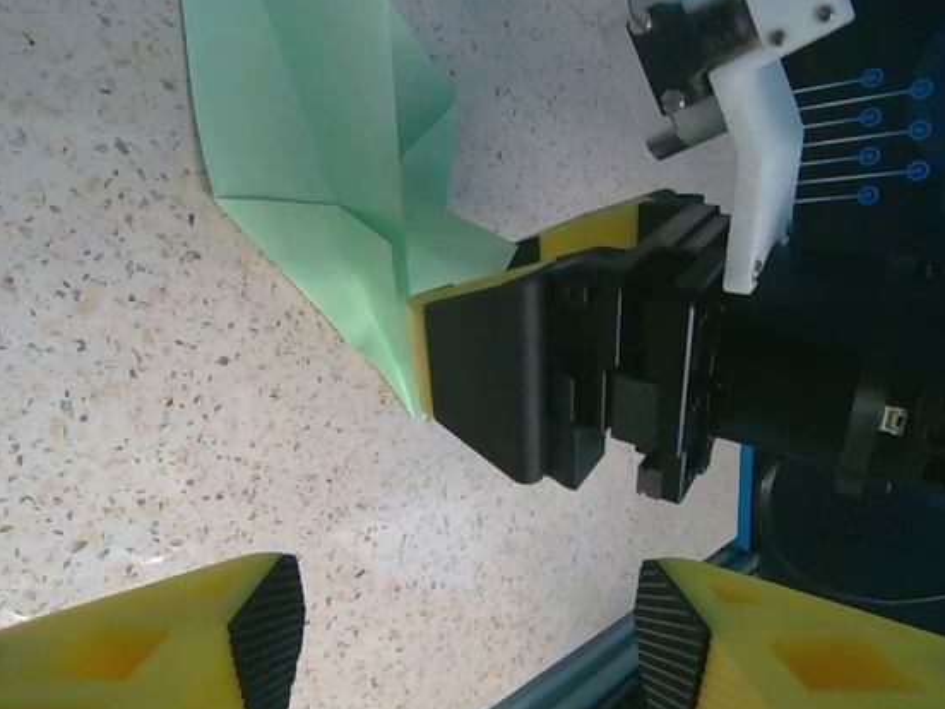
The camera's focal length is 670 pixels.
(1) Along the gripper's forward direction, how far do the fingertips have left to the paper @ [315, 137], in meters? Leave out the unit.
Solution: 0.191
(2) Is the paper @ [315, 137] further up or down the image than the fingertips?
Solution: Up
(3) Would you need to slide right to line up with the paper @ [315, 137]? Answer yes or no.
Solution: No
